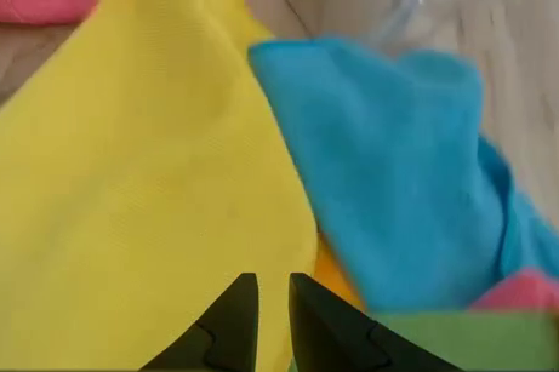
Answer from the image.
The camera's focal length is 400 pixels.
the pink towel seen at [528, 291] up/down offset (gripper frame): down: 2.1in
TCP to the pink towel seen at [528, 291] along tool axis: 3.5in
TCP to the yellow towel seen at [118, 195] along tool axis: 3.4in
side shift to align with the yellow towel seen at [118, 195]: left: 2.7in
